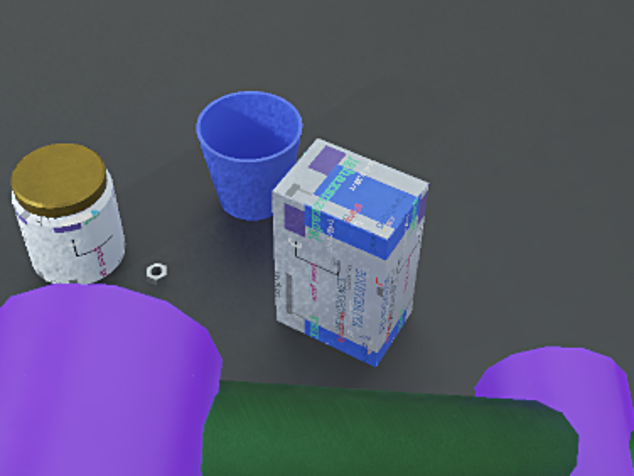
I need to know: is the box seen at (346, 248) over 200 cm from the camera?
no
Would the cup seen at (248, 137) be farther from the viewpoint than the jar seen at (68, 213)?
yes
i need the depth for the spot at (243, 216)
around 87.4 cm
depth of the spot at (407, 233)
around 69.5 cm
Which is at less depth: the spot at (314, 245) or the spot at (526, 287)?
the spot at (314, 245)
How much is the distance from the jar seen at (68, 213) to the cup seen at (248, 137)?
around 20.0 cm
